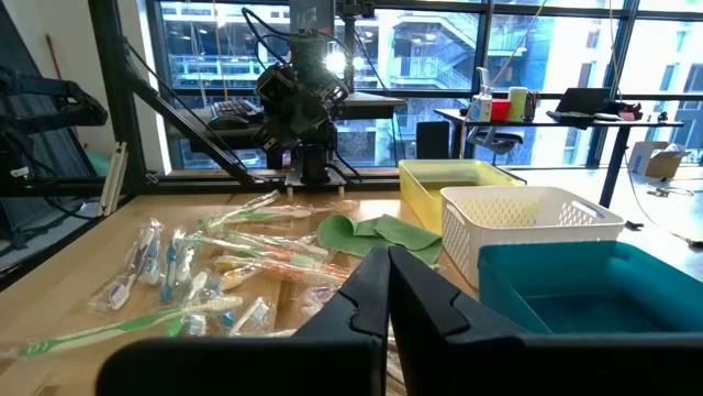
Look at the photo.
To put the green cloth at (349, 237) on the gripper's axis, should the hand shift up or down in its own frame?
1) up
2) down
2
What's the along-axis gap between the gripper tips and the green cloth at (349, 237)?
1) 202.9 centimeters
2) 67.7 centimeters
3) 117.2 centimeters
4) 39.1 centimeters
4
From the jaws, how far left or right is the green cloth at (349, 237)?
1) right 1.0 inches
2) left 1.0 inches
2
